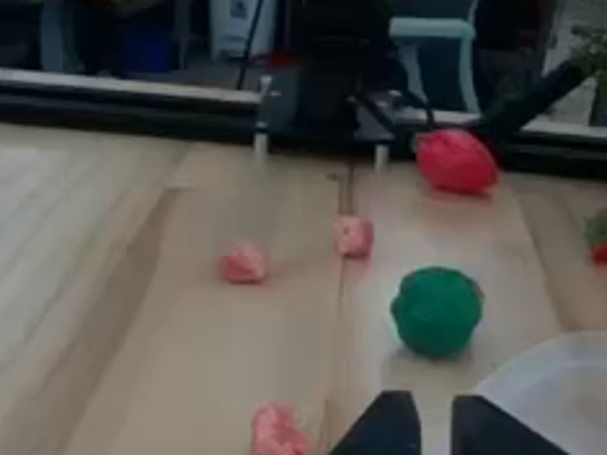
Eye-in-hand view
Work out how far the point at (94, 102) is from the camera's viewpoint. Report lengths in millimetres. The point at (94, 102) sits about 824 mm away.
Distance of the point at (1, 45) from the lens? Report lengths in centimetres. I'd estimate 273.9 cm.
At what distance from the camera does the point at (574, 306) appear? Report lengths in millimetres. 533 mm, roughly.
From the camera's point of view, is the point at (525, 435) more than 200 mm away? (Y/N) N
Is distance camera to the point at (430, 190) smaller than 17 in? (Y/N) N
